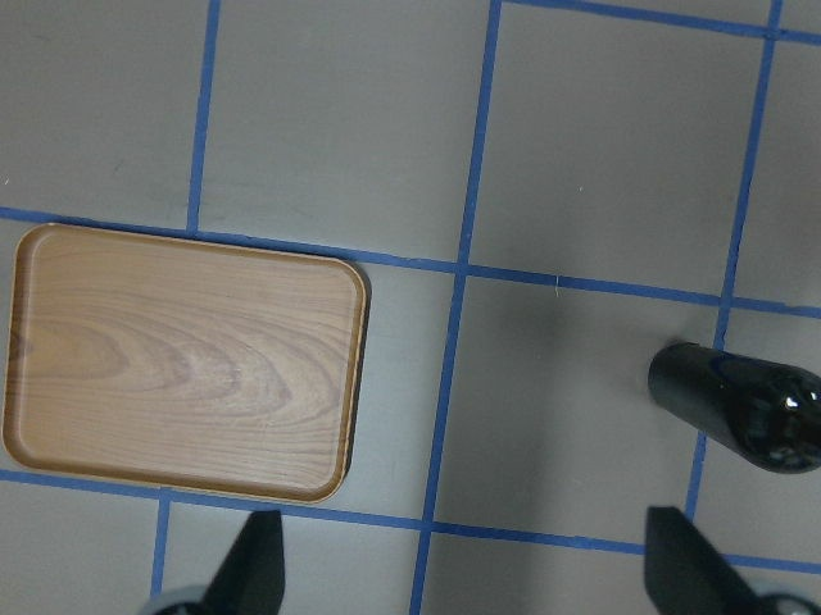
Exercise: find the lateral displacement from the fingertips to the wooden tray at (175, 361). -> left: 22.8 centimeters
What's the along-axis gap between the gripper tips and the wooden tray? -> about 37.4 centimeters
